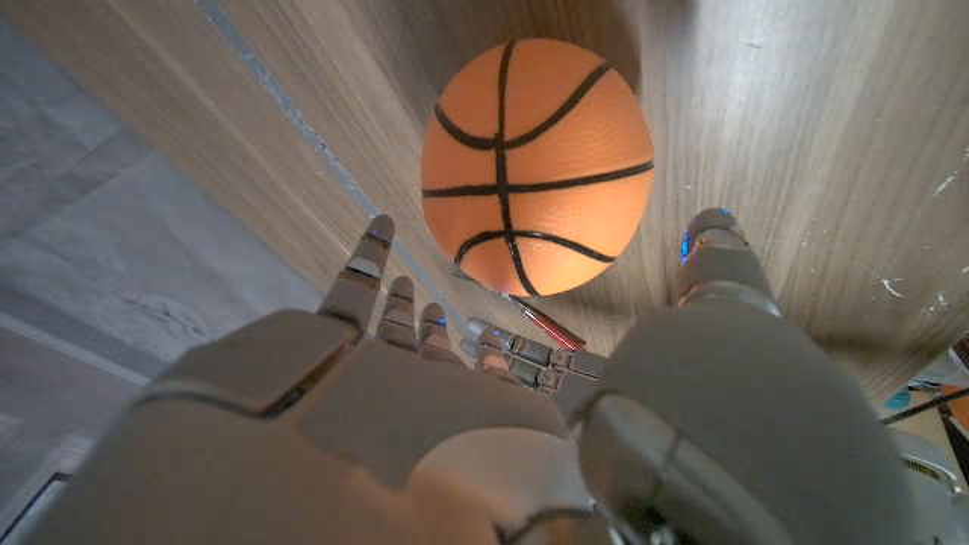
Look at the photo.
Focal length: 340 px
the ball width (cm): 9.8
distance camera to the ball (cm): 12.2
